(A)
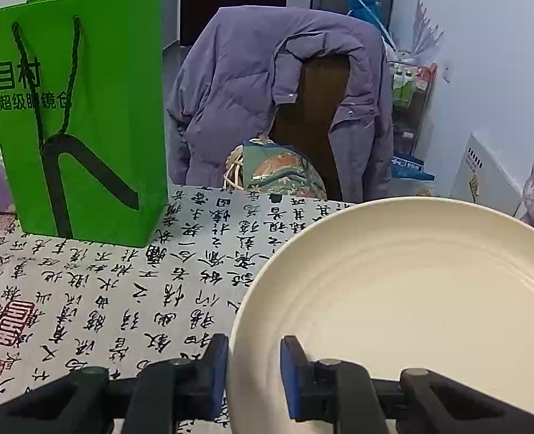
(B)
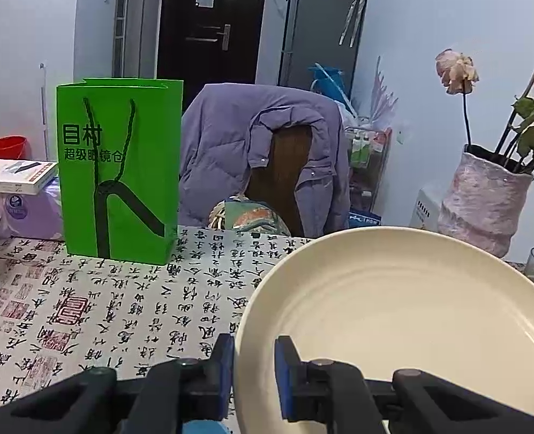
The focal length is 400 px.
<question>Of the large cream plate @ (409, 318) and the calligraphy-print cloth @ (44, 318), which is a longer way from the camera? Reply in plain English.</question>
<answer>Out of the large cream plate @ (409, 318) and the calligraphy-print cloth @ (44, 318), the one further from the camera is the calligraphy-print cloth.</answer>
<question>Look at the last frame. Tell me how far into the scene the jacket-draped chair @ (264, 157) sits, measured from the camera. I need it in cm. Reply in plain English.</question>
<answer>The jacket-draped chair @ (264, 157) sits 124.7cm from the camera.</answer>
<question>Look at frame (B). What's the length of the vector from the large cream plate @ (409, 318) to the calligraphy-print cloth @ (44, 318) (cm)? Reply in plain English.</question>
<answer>From the large cream plate @ (409, 318) to the calligraphy-print cloth @ (44, 318) it is 46.6cm.</answer>
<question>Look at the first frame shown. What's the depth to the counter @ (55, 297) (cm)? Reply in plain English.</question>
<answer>The distance from the camera to the counter @ (55, 297) is 36.5cm.</answer>
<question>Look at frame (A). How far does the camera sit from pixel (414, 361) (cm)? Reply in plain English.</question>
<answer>Seen from the camera, pixel (414, 361) lies at a depth of 17.7cm.</answer>
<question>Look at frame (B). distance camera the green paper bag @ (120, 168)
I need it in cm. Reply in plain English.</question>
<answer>From the lens, the green paper bag @ (120, 168) is about 55.5cm away.</answer>
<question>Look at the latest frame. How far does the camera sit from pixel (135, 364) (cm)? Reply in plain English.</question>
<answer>Looking through the camera, pixel (135, 364) is about 43.1cm away.</answer>
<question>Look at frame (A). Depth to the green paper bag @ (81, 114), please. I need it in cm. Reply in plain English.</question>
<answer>In camera coordinates, the green paper bag @ (81, 114) has a depth of 35.4cm.</answer>
